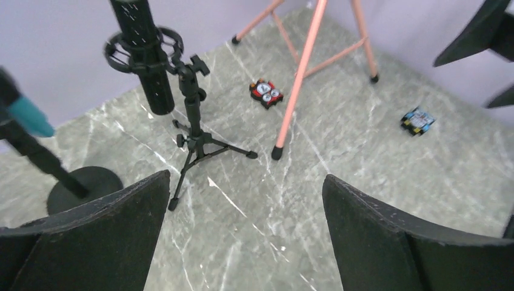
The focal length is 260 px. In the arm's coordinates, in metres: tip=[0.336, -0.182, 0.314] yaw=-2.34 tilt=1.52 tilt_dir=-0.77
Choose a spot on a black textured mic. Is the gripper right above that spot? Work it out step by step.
Black textured mic: at (140, 40)
Spot straight below the gripper: (235, 275)
Gap right in the picture ≈ -0.128 m
Gap up in the picture ≈ 0.204 m
Picture right, in the arm's axes = (cos(yaw), sin(yaw)) = (cos(-2.34), sin(-2.34)) = (-0.696, -0.718)
Picture up, in the arm's axes = (-sin(yaw), cos(yaw)) = (0.718, -0.696)
Move = gap right * picture right + gap up * picture up = -0.128 * (-0.696, -0.718) + 0.204 * (0.718, -0.696) = (0.236, -0.050) m
Target = tip + move = (0.336, -0.182) + (0.236, -0.050) = (0.572, -0.232) m
Distance to move = sqrt(0.236^2 + (-0.050)^2) = 0.241 m
Lined up (within 0.02 m)? 0.241 >= 0.02, so no
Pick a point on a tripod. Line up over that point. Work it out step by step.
Tripod: at (199, 139)
Spot straight below the gripper: (235, 275)
Gap right in the picture ≈ -0.069 m
Gap up in the picture ≈ 0.176 m
Picture right, in the arm's axes = (cos(yaw), sin(yaw)) = (cos(-2.34), sin(-2.34)) = (-0.696, -0.718)
Picture up, in the arm's axes = (-sin(yaw), cos(yaw)) = (0.718, -0.696)
Move = gap right * picture right + gap up * picture up = -0.069 * (-0.696, -0.718) + 0.176 * (0.718, -0.696) = (0.174, -0.073) m
Target = tip + move = (0.336, -0.182) + (0.174, -0.073) = (0.510, -0.255) m
Distance to move = sqrt(0.174^2 + (-0.073)^2) = 0.189 m
Lined up already (within 0.02 m)? 0.189 >= 0.02, so no
